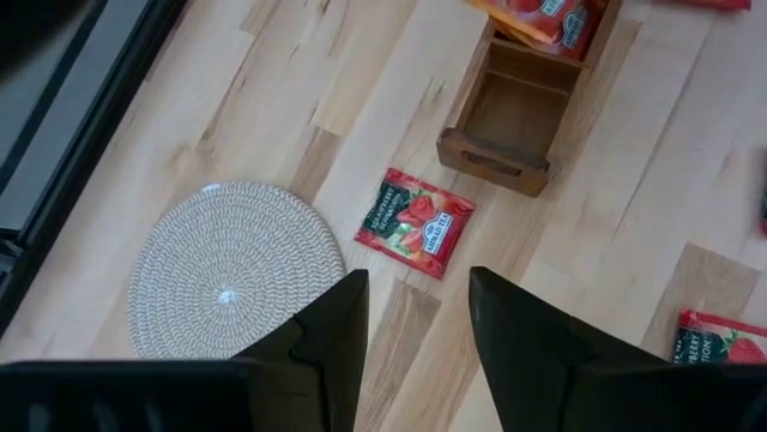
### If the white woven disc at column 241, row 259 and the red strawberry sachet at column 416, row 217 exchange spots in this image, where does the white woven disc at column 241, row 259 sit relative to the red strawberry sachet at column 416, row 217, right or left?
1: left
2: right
2: right

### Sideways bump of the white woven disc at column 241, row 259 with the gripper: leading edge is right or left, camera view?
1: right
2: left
2: left

